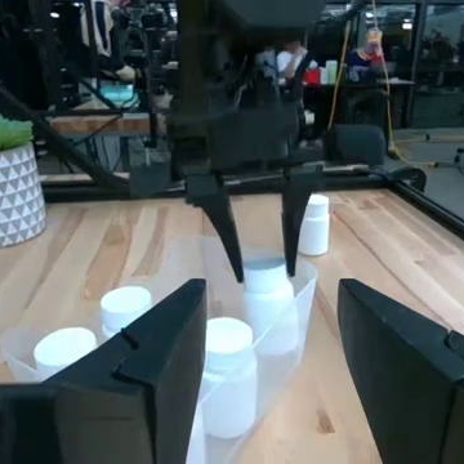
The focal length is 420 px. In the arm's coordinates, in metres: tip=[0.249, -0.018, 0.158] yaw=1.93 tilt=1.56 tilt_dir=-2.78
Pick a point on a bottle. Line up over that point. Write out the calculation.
Bottle: at (231, 362)
Going straight down, the gripper lands: below the image
Offset right in the image ≈ -0.022 m
Offset up in the image ≈ 0.110 m
Image right, in the arm's axes = (cos(yaw), sin(yaw)) = (cos(1.93), sin(1.93)) = (-0.352, 0.936)
Image up, in the arm's axes = (-sin(yaw), cos(yaw)) = (-0.936, -0.352)
Move = offset right * image right + offset up * image up = -0.022 * (-0.352, 0.936) + 0.110 * (-0.936, -0.352) = (-0.095, -0.059) m
Goal = tip + move = (0.249, -0.018) + (-0.095, -0.059) = (0.154, -0.077) m
Distance to move = sqrt((-0.095)^2 + (-0.059)^2) = 0.112 m
Lined up before moving (within 0.02 m)? 0.112 >= 0.02, so no
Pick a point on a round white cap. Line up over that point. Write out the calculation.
Round white cap: at (128, 302)
Going straight down, the gripper lands: below the image
Offset right in the image ≈ -0.095 m
Offset up in the image ≈ 0.162 m
Image right, in the arm's axes = (cos(yaw), sin(yaw)) = (cos(1.93), sin(1.93)) = (-0.352, 0.936)
Image up, in the arm's axes = (-sin(yaw), cos(yaw)) = (-0.936, -0.352)
Move = offset right * image right + offset up * image up = -0.095 * (-0.352, 0.936) + 0.162 * (-0.936, -0.352) = (-0.118, -0.146) m
Goal = tip + move = (0.249, -0.018) + (-0.118, -0.146) = (0.131, -0.164) m
Distance to move = sqrt((-0.118)^2 + (-0.146)^2) = 0.188 m
Lined up before moving (within 0.02 m)? 0.188 >= 0.02, so no
